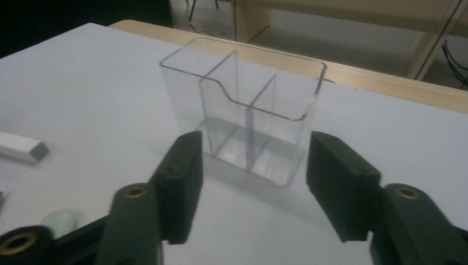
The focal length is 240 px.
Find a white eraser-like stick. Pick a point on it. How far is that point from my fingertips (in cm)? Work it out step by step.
Where the fingertips would meet: at (252, 146), depth ≈ 11.2 cm
White eraser-like stick: at (24, 148), depth ≈ 25.3 cm
Ahead = object depth − fingertip depth = 25.3 − 11.2 = 14.1 cm
Right of the fingertips ≈ -23.0 cm
Down from the fingertips ≈ 1.0 cm
Straight-line distance = √(ahead² + right² + down²) = √(14.1² + (-23.0)² + 1.0²) = 27.0 cm
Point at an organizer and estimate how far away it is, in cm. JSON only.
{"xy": [255, 130], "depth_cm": 19.5}
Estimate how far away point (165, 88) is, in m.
0.357
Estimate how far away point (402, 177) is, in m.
0.230
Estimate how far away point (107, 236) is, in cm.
5.0
